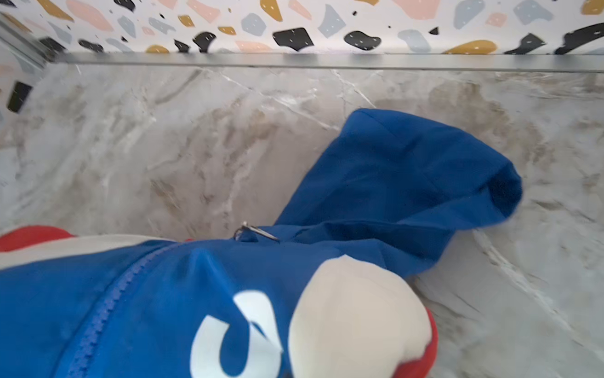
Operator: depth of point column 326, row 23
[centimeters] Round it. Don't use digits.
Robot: Forty centimetres.
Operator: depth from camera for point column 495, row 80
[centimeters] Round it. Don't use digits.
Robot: Thirty-three centimetres.
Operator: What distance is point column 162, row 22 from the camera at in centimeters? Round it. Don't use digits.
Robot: Forty-nine centimetres.
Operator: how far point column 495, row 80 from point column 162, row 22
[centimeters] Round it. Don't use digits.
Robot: Forty-seven centimetres.
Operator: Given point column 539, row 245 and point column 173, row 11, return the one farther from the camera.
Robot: Point column 173, row 11.
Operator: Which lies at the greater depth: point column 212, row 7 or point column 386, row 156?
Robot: Point column 212, row 7.
